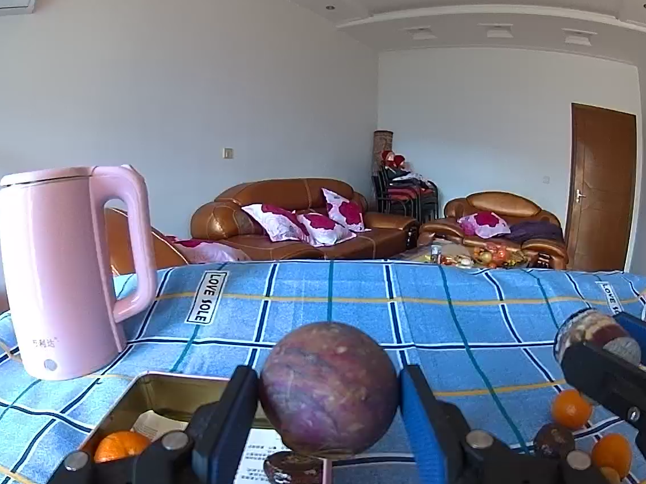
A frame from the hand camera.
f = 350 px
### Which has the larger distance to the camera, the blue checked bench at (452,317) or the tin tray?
The blue checked bench is the more distant one.

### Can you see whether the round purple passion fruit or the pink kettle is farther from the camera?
The pink kettle lies farther out.

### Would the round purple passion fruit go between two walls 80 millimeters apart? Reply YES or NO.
YES.

